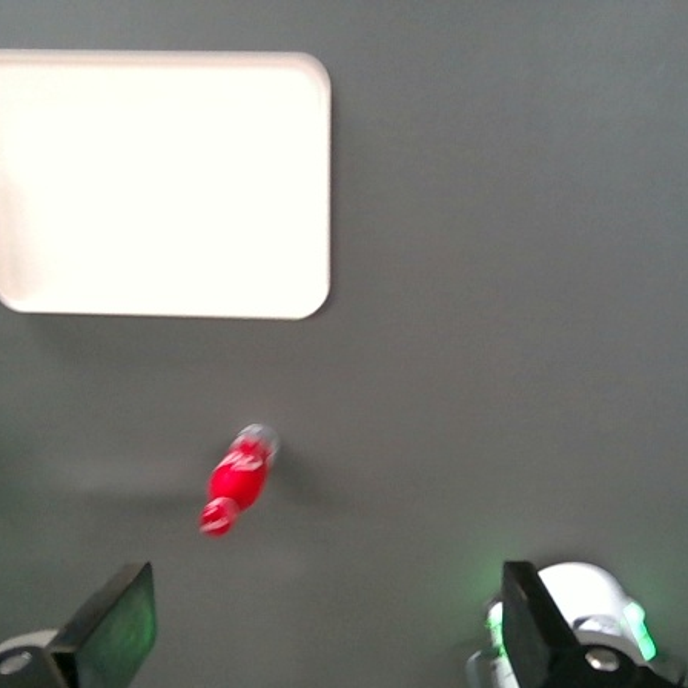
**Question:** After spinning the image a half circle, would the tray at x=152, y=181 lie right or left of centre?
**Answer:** right

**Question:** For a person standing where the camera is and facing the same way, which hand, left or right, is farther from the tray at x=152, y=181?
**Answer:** right

